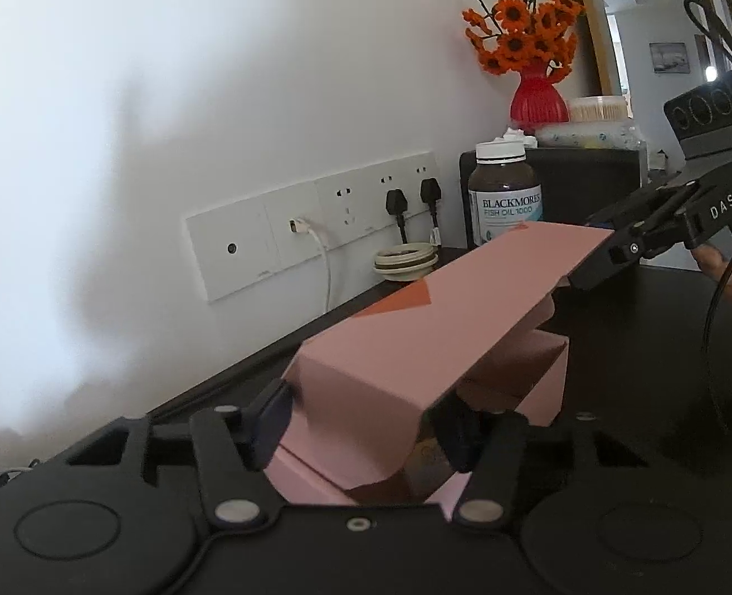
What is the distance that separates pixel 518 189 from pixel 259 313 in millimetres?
347

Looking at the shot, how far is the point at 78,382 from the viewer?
0.318 metres

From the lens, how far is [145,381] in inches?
14.49

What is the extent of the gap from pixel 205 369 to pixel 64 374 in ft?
0.504

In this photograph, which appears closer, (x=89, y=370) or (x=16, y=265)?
(x=16, y=265)

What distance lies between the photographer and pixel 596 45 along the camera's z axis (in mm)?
1154

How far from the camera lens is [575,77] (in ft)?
3.664

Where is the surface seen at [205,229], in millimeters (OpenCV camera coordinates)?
(-163, -68, 397)

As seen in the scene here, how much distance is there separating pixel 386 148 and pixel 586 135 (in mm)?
295

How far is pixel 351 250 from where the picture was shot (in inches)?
21.37

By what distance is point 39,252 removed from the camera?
0.282m

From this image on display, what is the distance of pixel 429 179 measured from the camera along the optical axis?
2.046 ft

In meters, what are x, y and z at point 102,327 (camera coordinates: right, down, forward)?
(-0.246, 0.029, 0.334)

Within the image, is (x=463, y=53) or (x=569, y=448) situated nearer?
(x=569, y=448)

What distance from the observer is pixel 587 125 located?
0.496 m

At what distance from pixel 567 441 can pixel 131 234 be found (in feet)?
1.269

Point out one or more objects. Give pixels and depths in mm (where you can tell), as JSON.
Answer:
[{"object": "dark worktop", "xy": [637, 351], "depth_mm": 305}, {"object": "pink box", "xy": [414, 340]}]

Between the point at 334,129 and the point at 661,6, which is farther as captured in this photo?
the point at 661,6
